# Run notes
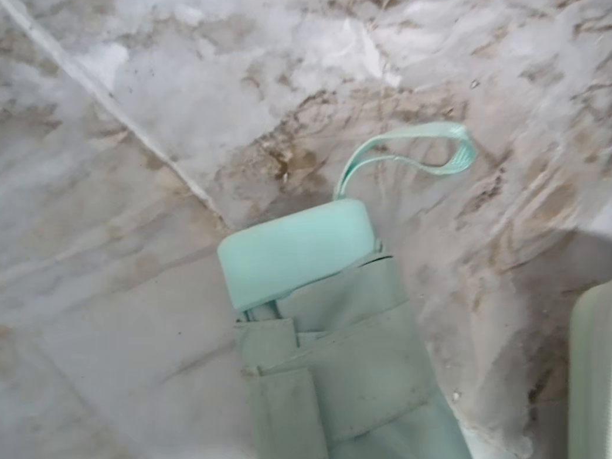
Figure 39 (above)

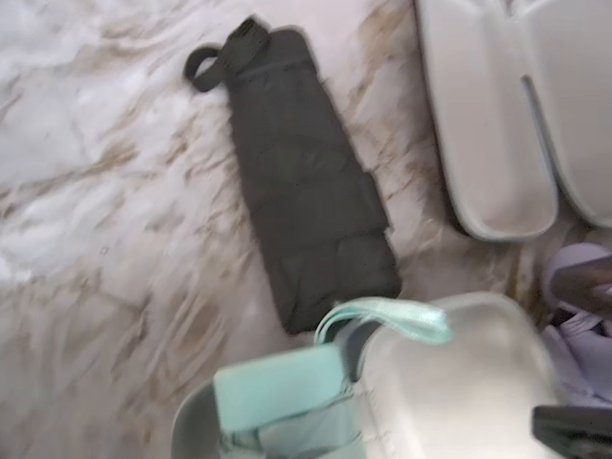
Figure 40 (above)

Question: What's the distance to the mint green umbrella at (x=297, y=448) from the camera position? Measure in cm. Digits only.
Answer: 15.2

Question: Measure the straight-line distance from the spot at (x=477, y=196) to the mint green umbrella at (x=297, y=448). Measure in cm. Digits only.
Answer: 17.4

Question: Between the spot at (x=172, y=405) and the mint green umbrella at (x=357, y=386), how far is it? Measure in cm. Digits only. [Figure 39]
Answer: 7.9

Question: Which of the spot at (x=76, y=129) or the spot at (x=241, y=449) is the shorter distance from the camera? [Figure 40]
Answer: spot at (x=241, y=449)

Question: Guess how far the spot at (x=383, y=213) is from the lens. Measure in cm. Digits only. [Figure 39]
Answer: 16.3

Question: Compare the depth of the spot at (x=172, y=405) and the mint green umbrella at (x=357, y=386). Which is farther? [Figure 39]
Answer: spot at (x=172, y=405)

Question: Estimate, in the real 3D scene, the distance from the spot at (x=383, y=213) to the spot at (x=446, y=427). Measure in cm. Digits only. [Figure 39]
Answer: 8.1

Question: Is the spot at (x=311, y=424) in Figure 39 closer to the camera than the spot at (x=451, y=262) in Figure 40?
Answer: yes

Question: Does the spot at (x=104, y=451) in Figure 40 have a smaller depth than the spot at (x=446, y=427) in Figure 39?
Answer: no

